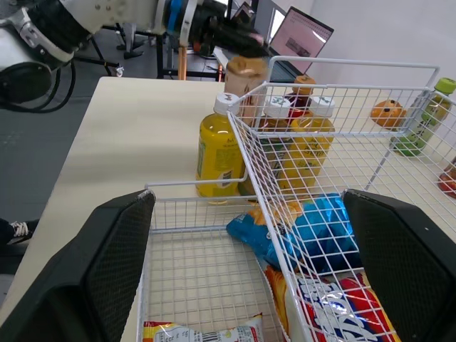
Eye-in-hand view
What width must the gripper clear to close on the ribbed white cap at (322,106)?
0.029 metres.
Camera-to-yellow bottle at (219,152) range?
0.336 metres.
